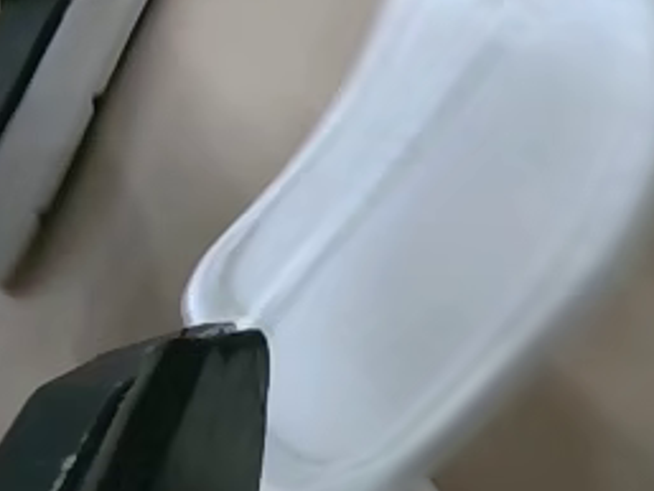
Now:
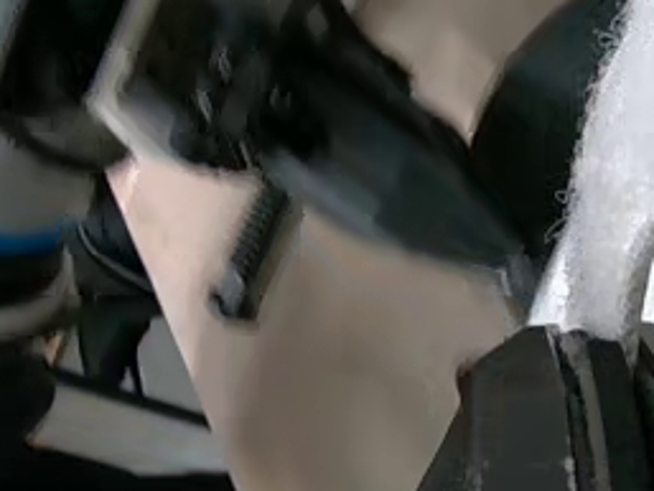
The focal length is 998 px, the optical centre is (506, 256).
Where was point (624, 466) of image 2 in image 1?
on the gripper
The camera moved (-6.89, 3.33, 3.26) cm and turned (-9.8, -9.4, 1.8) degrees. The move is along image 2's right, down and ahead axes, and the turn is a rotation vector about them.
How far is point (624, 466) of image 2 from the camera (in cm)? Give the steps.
Same point in image 1: it moves with the camera, so can't triangulate
Estimated depth ≈ 6.9 cm
